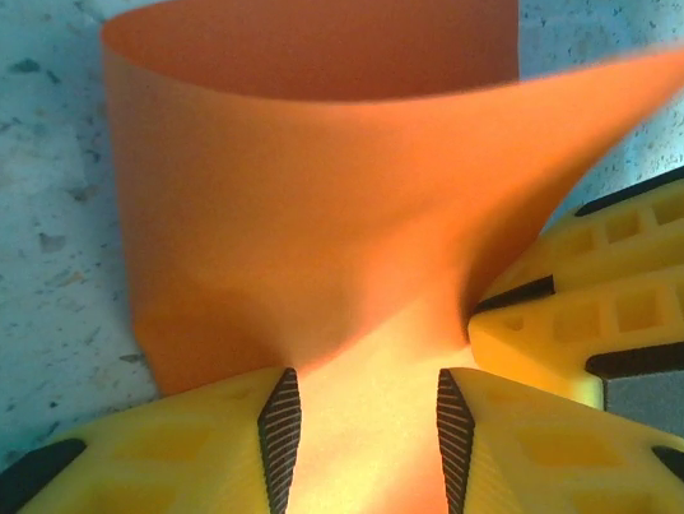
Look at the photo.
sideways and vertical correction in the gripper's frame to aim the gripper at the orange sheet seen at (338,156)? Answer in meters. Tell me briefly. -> Shift 0.005 m to the left and 0.042 m up.
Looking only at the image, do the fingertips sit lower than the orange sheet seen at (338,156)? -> Yes.
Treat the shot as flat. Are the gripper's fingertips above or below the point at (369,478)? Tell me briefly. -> The gripper's fingertips appear above the point at (369,478) in the shot.
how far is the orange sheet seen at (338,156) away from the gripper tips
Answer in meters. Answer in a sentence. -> The orange sheet seen at (338,156) lies roughly 0.044 m from the fingertips.
